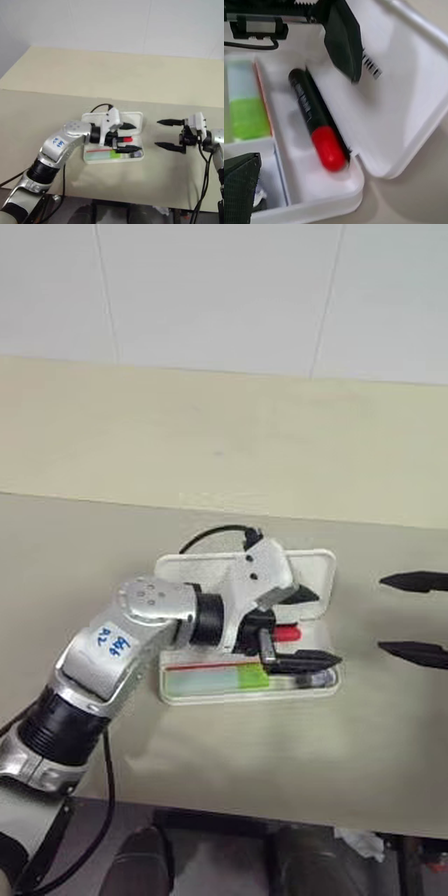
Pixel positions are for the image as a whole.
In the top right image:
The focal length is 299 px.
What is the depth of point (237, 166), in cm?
8.3
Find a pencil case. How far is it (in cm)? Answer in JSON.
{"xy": [303, 168], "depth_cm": 21.7}
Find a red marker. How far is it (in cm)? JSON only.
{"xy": [316, 116], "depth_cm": 23.6}
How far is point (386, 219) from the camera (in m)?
0.193
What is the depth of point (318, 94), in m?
0.263
